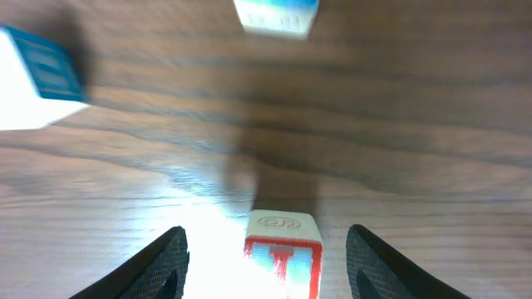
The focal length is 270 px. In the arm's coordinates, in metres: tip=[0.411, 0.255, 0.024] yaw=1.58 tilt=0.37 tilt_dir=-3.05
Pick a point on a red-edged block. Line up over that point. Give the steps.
Red-edged block: pixel (283, 252)
Going straight down, the gripper lands at: (263, 241)
Error right in the picture ≈ 0.007 m
Error up in the picture ≈ -0.004 m
Picture right, in the arm's axes = (cos(yaw), sin(yaw)) = (cos(1.58), sin(1.58)) = (-0.009, 1.000)
Picture up, in the arm's axes = (-sin(yaw), cos(yaw)) = (-1.000, -0.009)
Move = error right × picture right + error up × picture up = 0.007 × (-0.009, 1.000) + (-0.004) × (-1.000, -0.009) = (0.004, 0.007) m
Goal = tip + move = (0.411, 0.255) + (0.004, 0.007) = (0.415, 0.262) m
Distance to move = √(0.004² + 0.007²) = 0.008 m
Lined up already (within 0.02 m)? 0.008 < 0.02, so yes
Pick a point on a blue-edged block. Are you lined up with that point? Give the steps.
Blue-edged block: pixel (43, 95)
Going straight down, the gripper lands at: (263, 241)
Error right in the picture ≈ -0.085 m
Error up in the picture ≈ 0.054 m
Picture right, in the arm's axes = (cos(yaw), sin(yaw)) = (cos(1.58), sin(1.58)) = (-0.009, 1.000)
Picture up, in the arm's axes = (-sin(yaw), cos(yaw)) = (-1.000, -0.009)
Move = error right × picture right + error up × picture up = -0.085 × (-0.009, 1.000) + 0.054 × (-1.000, -0.009) = (-0.053, -0.085) m
Goal = tip + move = (0.411, 0.255) + (-0.053, -0.085) = (0.358, 0.170) m
Distance to move = √((-0.053)² + (-0.085)²) = 0.100 m
Lined up (within 0.02 m)? 0.100 ≥ 0.02, so no
